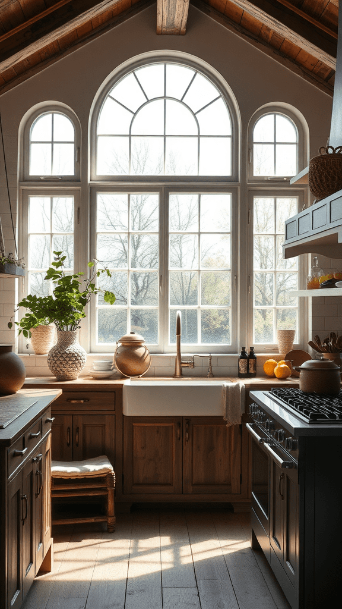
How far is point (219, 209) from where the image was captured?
15.7ft

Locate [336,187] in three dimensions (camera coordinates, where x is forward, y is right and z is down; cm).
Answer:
(260, 83, -58)

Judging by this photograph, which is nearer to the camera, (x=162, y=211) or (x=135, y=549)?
(x=135, y=549)

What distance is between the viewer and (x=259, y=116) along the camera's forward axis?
476 centimetres

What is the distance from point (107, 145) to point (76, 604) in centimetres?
367

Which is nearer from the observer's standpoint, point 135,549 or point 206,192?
point 135,549

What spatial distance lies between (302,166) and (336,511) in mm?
3387

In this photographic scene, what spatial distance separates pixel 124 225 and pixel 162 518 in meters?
2.51

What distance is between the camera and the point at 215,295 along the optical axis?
4.79 metres

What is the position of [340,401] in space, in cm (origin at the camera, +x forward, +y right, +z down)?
(260, 85, 49)

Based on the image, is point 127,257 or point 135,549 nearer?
point 135,549

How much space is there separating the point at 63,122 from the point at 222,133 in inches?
57.4

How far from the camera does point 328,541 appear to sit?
7.16ft

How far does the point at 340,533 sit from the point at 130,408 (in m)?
2.03

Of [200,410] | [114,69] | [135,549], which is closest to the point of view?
[135,549]

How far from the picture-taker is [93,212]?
15.6 feet

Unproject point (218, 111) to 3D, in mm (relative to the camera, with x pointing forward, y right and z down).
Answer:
(4816, 437, -1782)

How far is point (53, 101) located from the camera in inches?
184

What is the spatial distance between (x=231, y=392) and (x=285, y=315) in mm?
1180

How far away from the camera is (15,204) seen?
4.63m

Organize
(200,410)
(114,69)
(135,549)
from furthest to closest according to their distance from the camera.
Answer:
(114,69) → (200,410) → (135,549)

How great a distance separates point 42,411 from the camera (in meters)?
2.85

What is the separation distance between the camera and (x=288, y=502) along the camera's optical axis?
2412mm
